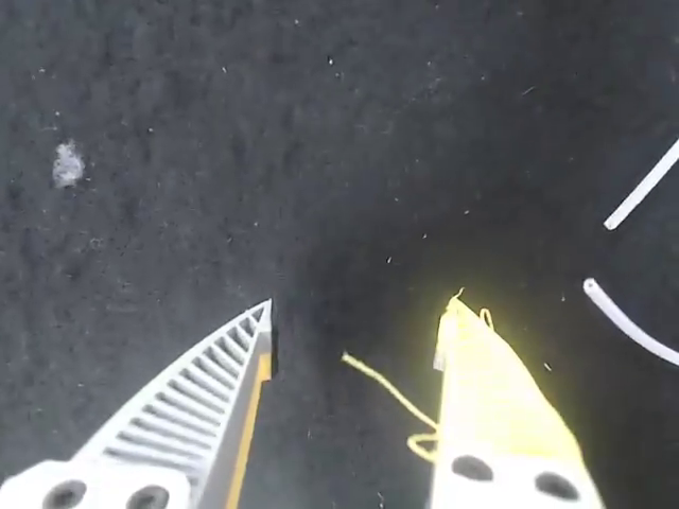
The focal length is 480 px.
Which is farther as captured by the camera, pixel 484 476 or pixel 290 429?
pixel 290 429

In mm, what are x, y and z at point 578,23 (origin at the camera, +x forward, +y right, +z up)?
(146, 76, 68)

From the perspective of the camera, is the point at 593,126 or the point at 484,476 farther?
the point at 593,126

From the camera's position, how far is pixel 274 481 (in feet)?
0.488

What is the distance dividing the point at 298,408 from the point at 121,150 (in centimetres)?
9.6

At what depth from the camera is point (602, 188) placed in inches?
5.74

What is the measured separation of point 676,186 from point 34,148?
196 millimetres

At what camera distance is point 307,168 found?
14.8 cm

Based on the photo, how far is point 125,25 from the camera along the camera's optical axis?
0.149m

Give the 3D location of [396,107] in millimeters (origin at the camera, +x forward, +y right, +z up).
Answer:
(147, 21, 43)

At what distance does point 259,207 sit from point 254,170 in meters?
0.012

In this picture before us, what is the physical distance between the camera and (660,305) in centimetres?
14.6

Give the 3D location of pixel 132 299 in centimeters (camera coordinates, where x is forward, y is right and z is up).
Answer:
(14.9, -6.0, -1.5)

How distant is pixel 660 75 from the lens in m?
0.145

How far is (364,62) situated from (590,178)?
0.252ft

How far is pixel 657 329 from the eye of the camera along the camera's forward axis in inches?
5.74

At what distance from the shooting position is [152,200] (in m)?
0.149

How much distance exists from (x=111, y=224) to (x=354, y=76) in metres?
0.087

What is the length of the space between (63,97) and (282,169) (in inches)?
2.81

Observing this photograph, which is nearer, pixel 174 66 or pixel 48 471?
pixel 48 471

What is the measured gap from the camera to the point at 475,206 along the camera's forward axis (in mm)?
147
